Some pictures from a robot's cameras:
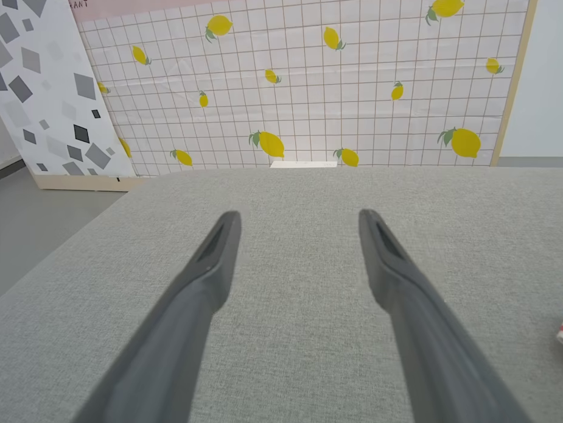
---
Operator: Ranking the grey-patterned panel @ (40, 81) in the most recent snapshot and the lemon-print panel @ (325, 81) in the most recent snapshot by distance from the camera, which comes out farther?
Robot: the grey-patterned panel
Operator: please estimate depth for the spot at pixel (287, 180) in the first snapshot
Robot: 16.9 in
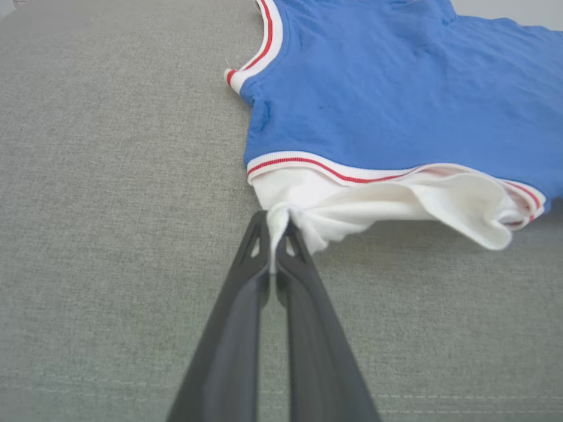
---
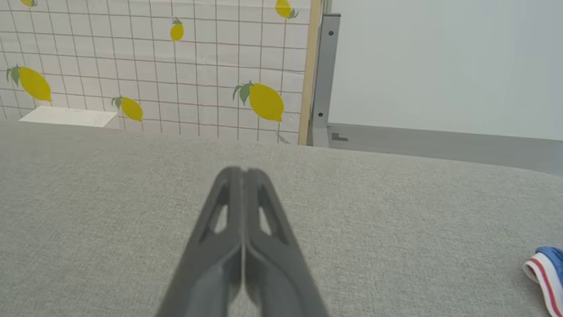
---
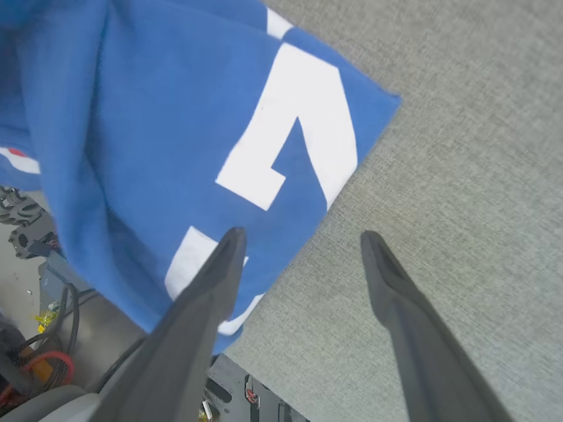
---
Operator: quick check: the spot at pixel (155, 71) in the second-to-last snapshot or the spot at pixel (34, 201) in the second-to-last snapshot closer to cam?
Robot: the spot at pixel (34, 201) in the second-to-last snapshot
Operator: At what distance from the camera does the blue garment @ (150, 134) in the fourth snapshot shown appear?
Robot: 5.0 in
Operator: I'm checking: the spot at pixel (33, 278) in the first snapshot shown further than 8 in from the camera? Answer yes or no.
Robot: yes
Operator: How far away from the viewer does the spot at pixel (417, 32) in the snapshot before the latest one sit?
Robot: 41.1 in
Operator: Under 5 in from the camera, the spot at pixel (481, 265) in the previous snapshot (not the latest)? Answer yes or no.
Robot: no
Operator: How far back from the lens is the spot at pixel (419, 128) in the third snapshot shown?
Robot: 46.3 in
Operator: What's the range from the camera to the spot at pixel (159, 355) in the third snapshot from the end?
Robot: 5.4 in
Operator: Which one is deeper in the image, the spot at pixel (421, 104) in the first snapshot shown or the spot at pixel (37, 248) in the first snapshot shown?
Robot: the spot at pixel (37, 248) in the first snapshot shown
